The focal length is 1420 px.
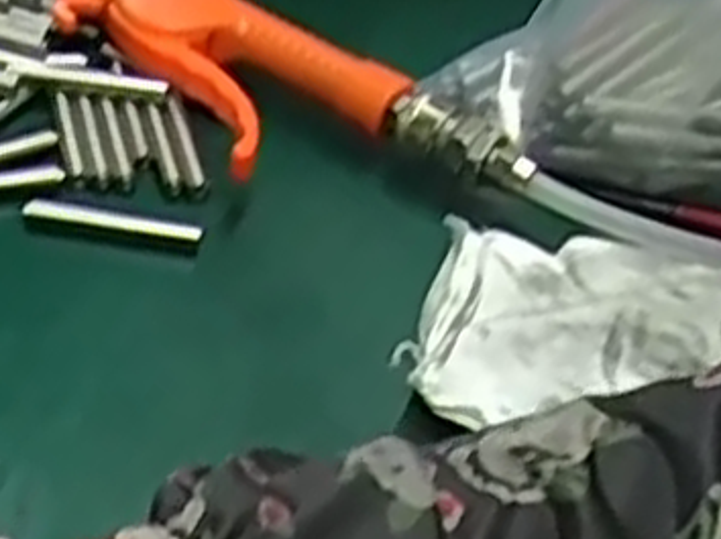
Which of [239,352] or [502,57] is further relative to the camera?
[502,57]

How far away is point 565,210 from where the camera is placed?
19.20 inches

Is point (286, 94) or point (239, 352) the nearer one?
point (239, 352)

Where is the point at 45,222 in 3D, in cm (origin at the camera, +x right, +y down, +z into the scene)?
(-10.3, -1.6, 46.2)

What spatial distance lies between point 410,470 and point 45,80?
29.3 centimetres

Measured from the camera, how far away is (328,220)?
0.489m

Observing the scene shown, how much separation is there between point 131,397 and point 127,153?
0.109m

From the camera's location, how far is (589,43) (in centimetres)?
54.2

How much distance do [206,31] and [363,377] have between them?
0.163 meters

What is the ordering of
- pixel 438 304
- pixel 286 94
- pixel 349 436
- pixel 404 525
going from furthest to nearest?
1. pixel 286 94
2. pixel 438 304
3. pixel 349 436
4. pixel 404 525

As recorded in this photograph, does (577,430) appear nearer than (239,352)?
Yes

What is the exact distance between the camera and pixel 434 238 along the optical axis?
0.474 m

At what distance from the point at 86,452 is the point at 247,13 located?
197 millimetres

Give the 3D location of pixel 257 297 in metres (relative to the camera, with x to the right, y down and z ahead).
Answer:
(-0.033, 0.009, 0.457)

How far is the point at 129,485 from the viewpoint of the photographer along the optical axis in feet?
1.281

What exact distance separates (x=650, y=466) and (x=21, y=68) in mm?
315

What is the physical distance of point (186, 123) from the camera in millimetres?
511

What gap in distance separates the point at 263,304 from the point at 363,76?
0.320 ft

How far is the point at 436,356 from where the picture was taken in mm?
412

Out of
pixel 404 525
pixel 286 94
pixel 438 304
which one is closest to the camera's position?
pixel 404 525

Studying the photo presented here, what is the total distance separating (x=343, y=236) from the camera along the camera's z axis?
48.3 cm

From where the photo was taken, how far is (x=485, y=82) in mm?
540

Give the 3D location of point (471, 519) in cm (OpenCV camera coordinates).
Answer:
(2.0, 4.6, 25.9)
